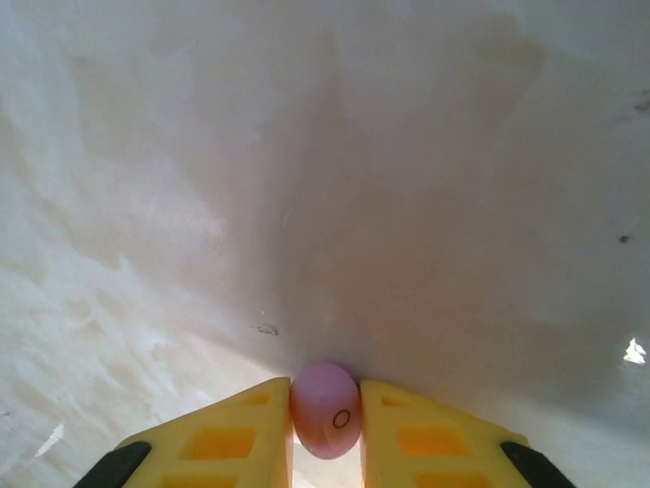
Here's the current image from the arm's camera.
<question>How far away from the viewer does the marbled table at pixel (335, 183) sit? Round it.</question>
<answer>Approx. 8 cm.</answer>
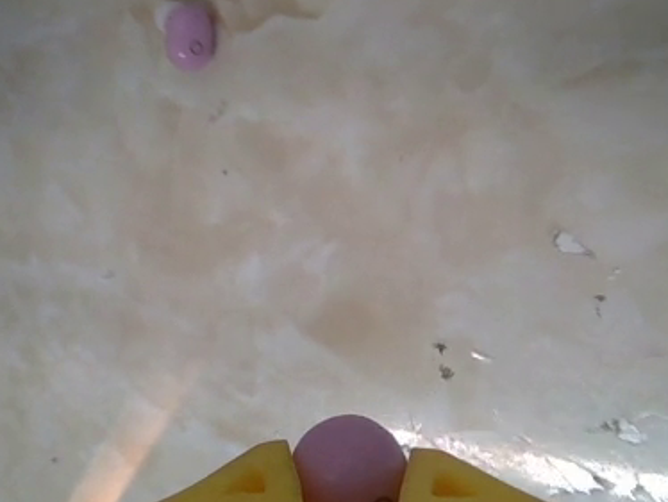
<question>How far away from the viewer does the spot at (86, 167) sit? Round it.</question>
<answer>Approx. 28 cm.</answer>
